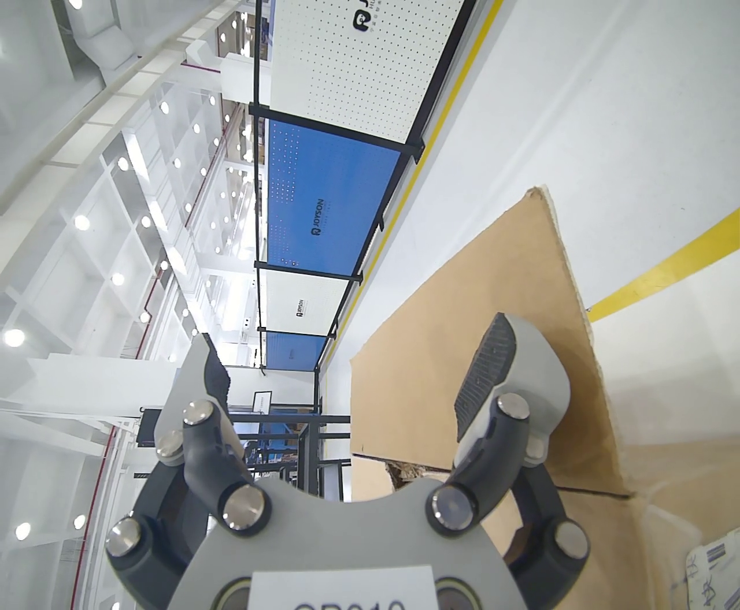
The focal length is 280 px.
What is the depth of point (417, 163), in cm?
204.1
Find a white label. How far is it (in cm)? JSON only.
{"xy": [389, 587], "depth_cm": 4.9}
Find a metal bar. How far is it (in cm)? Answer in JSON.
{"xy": [261, 111], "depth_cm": 172.4}
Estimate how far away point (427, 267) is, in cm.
179.9
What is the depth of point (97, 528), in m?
3.910
